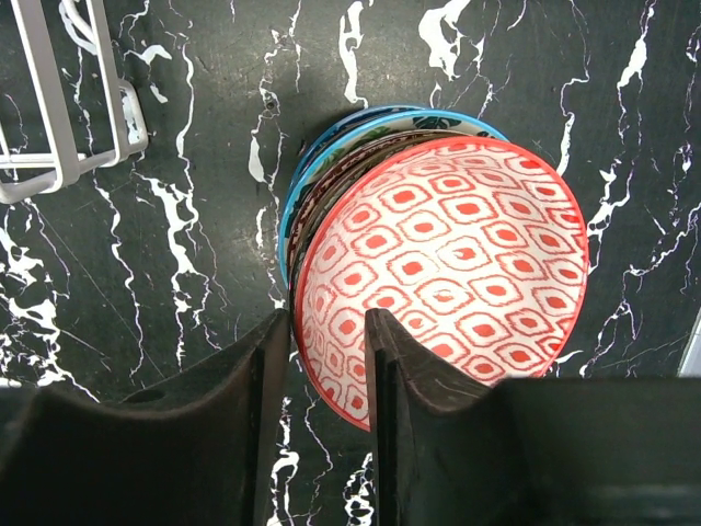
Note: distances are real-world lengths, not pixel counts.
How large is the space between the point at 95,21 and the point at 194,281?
154 millimetres

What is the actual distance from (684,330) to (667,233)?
9.4 cm

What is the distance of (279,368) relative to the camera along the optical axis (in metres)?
0.13

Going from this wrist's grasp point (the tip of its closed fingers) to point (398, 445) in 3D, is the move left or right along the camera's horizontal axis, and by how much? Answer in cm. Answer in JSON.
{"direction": "right", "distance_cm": 1.8}

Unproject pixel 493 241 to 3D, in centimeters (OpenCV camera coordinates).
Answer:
(6.3, -1.1, 19.2)

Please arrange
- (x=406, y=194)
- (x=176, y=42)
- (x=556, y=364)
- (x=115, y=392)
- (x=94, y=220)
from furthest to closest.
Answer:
(x=556, y=364) > (x=115, y=392) > (x=94, y=220) > (x=176, y=42) > (x=406, y=194)

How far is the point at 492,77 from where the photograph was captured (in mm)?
258

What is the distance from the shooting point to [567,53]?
10.16 inches

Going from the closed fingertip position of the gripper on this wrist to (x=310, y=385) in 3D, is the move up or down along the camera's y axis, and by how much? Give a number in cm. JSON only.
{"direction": "down", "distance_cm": 7.3}

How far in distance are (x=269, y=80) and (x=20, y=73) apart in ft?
0.43

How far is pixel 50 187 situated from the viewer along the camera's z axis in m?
0.15

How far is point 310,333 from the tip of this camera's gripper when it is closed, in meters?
0.01

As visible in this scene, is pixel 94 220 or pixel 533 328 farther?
pixel 94 220

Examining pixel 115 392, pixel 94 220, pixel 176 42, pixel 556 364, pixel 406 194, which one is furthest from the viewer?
pixel 556 364

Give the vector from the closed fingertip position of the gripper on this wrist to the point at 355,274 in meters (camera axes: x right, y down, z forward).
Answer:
(0.010, -0.013, 0.041)

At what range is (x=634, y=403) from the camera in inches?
1.30

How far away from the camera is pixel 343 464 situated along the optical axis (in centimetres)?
35.9

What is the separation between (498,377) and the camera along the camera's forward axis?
19.1 cm

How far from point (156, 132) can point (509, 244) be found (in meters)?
0.20

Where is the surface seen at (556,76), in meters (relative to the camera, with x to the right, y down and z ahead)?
(0.127, -0.117, 0.263)

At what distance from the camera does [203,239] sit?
27.4 cm

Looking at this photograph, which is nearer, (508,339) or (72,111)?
(508,339)

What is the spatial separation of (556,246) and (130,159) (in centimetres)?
23.3

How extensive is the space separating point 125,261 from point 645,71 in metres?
0.35

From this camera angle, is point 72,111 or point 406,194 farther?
point 72,111

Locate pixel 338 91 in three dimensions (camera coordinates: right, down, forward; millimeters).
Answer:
(-7, -103, 251)

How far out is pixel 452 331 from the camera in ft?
0.67
